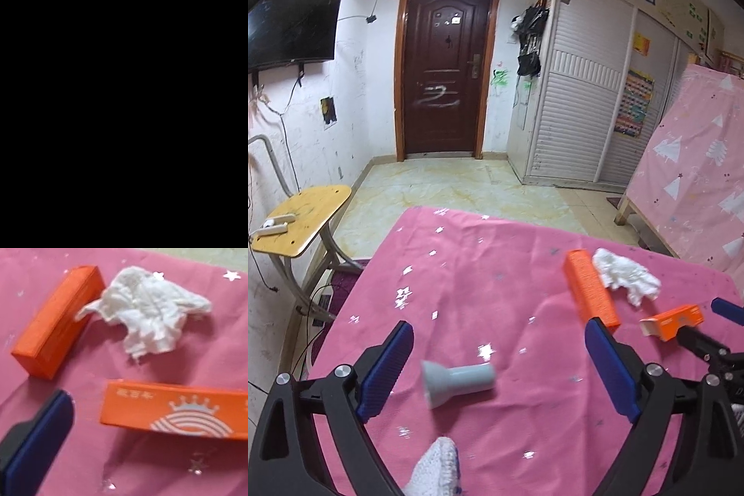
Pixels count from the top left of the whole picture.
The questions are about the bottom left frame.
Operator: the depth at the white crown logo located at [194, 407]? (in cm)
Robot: 13.6 centimeters
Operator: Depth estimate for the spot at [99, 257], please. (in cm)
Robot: 26.3 centimeters
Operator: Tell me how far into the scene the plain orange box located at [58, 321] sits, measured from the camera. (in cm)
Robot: 18.5 centimeters
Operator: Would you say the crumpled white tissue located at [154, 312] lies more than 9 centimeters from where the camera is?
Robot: yes
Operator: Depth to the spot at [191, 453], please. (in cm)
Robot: 14.2 centimeters
